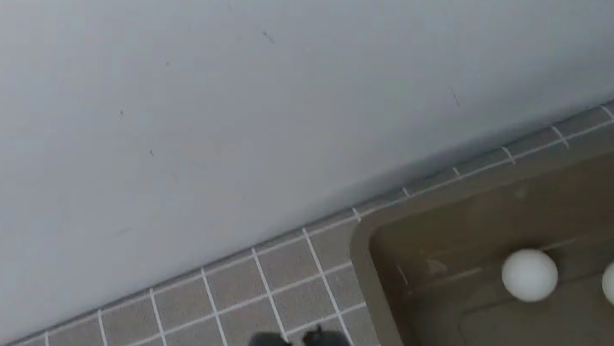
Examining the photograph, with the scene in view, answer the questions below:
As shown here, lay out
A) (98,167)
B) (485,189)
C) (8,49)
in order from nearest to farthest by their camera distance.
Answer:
(8,49), (98,167), (485,189)

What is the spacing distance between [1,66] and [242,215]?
25.6 cm

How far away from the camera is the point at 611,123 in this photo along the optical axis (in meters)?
0.70

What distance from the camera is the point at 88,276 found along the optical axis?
62.0 cm

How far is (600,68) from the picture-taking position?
660 millimetres

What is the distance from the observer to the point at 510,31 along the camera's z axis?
0.57 m

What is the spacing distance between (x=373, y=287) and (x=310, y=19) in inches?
7.35

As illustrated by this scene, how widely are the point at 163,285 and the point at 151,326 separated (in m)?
0.04

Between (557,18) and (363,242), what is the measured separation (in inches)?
8.66

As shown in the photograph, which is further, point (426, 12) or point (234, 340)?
point (234, 340)

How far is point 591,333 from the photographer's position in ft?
1.92

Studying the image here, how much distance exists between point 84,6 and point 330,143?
0.790 ft

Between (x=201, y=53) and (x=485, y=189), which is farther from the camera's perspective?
(x=485, y=189)

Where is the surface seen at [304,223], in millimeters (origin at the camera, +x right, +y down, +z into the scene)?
(-2, 45, 678)

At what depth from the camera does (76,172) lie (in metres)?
0.52

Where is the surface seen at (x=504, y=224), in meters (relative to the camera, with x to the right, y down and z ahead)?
(0.153, 0.040, 0.604)

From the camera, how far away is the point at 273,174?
0.60 meters

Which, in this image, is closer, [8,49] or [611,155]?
[8,49]

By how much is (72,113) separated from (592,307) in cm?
40.8

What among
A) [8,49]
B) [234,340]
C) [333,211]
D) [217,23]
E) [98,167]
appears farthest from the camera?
[333,211]

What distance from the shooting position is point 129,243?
0.60 metres

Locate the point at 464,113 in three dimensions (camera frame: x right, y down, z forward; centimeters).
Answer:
(12.8, -4.9, 63.7)

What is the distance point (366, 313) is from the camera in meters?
0.62
